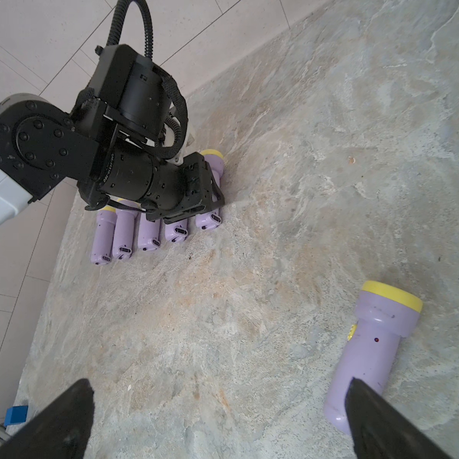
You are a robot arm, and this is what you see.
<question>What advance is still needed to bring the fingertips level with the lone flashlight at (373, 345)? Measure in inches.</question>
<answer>3.8 inches</answer>
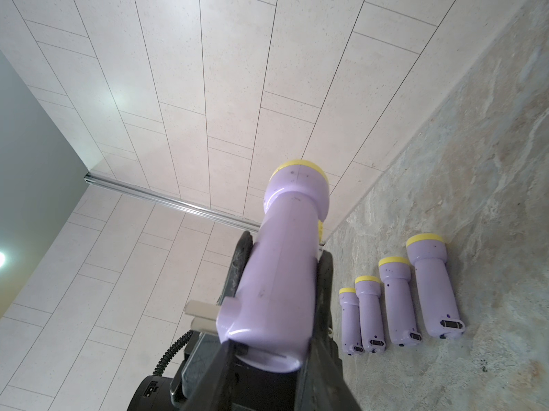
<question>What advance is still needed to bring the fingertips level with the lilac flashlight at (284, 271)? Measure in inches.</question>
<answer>0.9 inches</answer>
